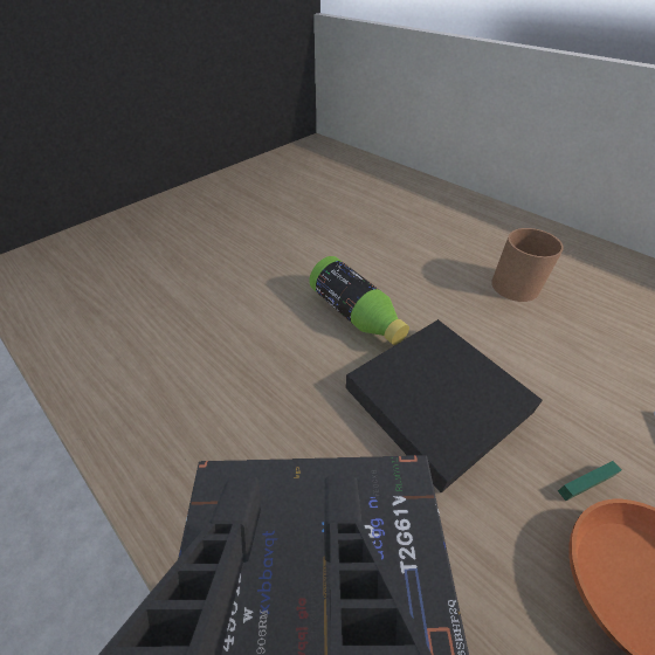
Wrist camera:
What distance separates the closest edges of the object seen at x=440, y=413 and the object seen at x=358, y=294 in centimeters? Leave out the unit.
0.7
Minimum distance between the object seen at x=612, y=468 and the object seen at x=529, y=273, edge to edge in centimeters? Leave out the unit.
24.3
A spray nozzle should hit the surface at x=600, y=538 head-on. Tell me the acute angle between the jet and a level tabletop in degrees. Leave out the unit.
90
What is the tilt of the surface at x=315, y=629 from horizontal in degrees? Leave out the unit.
0
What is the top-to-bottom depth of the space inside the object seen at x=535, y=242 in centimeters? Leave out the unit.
7.5
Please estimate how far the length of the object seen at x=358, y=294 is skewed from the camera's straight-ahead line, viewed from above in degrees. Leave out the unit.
37
